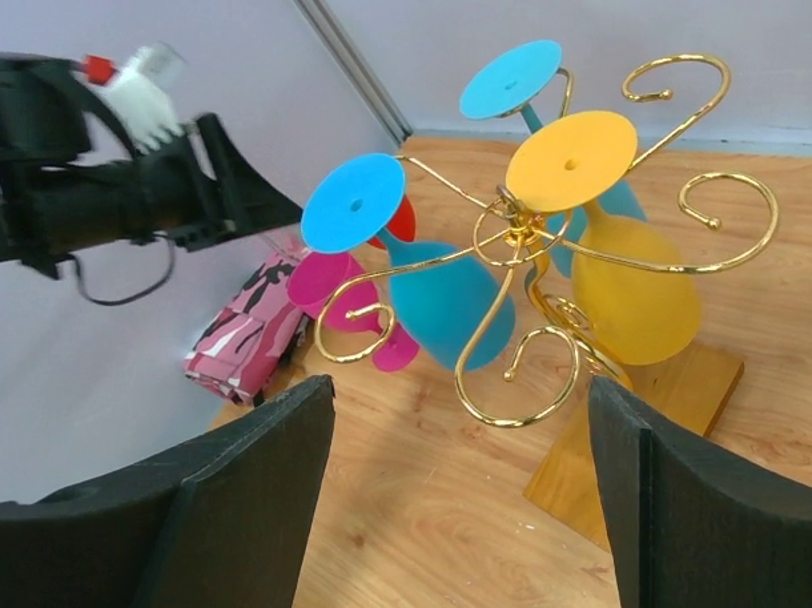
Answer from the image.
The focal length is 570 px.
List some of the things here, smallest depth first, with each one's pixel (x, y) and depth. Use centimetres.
- yellow plastic wine glass: [643, 318], 36.8 cm
- blue plastic wine glass: [506, 84], 37.5 cm
- blue plastic wine glass: [442, 306], 40.6 cm
- pink plastic wine glass: [317, 276], 65.6 cm
- pink pouch: [236, 357], 78.4 cm

